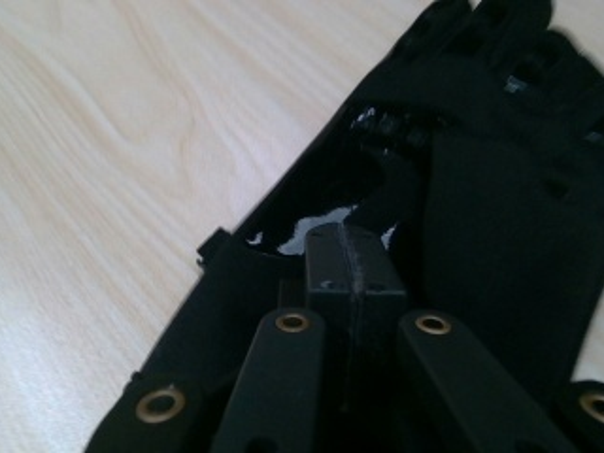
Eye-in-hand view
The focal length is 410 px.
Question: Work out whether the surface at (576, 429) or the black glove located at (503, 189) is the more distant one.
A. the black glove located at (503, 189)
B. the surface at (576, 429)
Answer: A

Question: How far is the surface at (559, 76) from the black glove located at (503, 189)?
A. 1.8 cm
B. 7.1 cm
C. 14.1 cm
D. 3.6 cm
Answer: B

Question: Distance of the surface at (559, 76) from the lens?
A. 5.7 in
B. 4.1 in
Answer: A

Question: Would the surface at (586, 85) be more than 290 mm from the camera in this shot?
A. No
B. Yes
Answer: A

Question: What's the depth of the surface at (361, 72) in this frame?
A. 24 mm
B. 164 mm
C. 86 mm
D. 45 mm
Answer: B

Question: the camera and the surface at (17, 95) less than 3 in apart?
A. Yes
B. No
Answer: B

